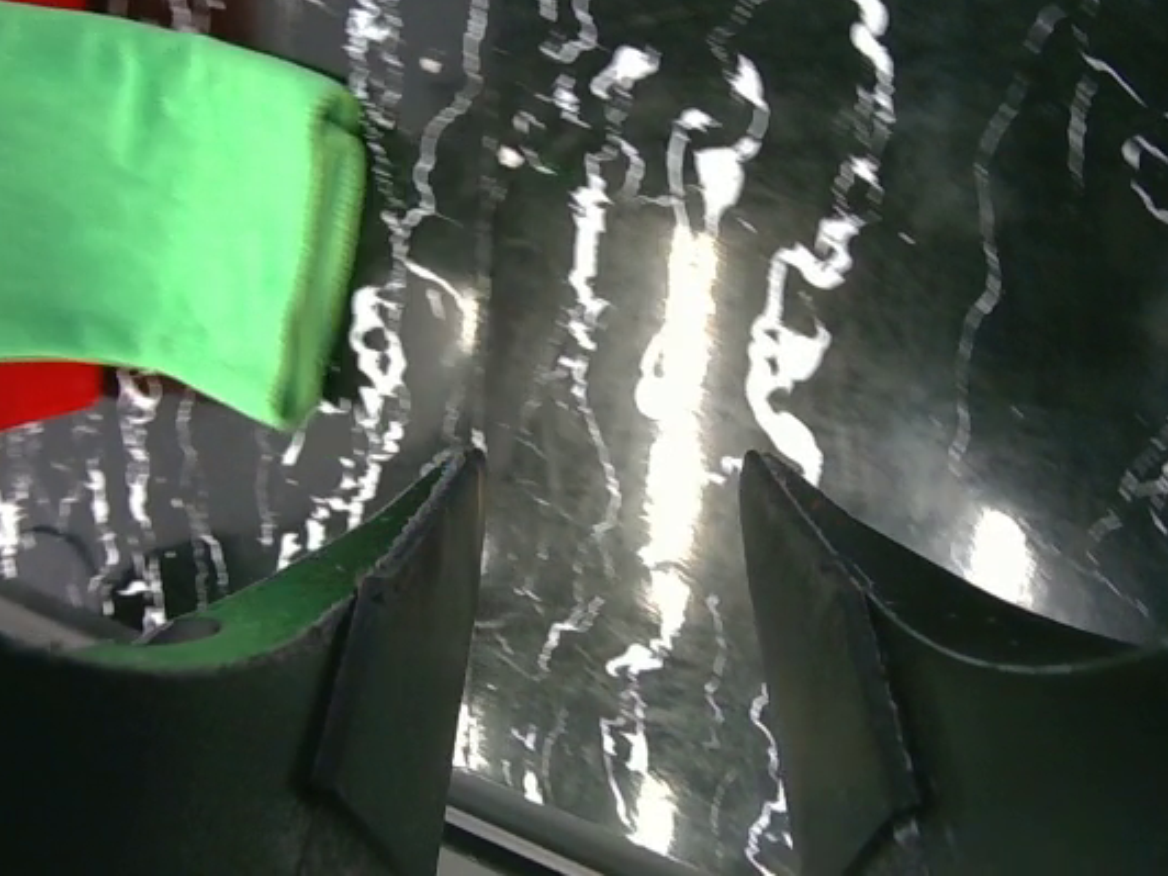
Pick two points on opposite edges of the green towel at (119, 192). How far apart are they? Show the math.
Actual span ≈ 13.5 cm
Edge pixels: (89, 361), (149, 26)
Span in pixels = √((149 - 89)² + (361 - 26)²) = 340 px
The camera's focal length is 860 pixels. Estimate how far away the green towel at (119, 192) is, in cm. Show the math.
Depth = focal length × actual span / span in pixels = 860 × 13.5 / 340 = 34.1 cm
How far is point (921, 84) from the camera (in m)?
0.245
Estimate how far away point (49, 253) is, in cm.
32.5
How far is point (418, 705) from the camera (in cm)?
10.0
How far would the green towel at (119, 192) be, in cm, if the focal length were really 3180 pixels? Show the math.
Depth = focal length × actual span / span in pixels = 3180 × 13.5 / 340 = 126.3 cm
